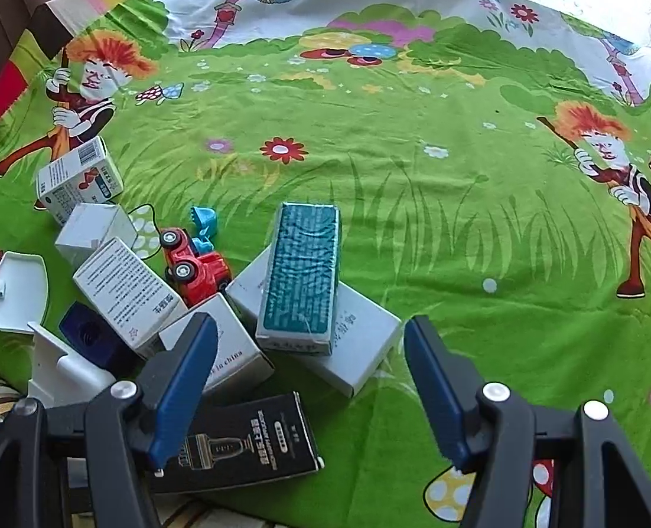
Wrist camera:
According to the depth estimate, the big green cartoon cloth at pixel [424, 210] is twenty-five centimetres from the camera.
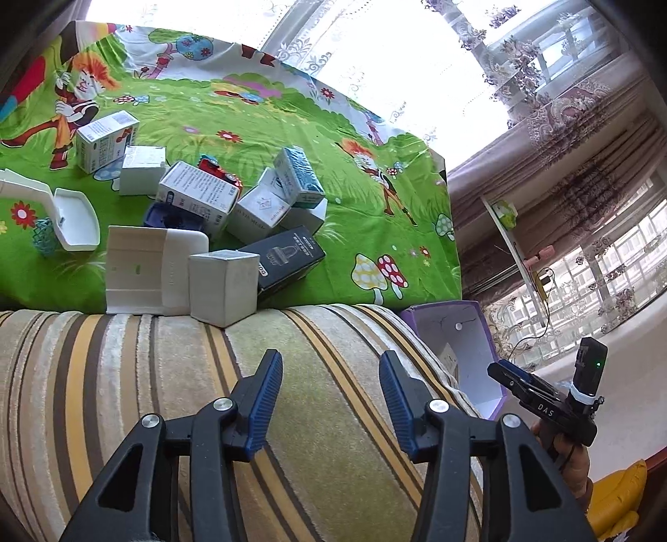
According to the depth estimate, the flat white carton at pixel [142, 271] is sixteen centimetres from the camera.
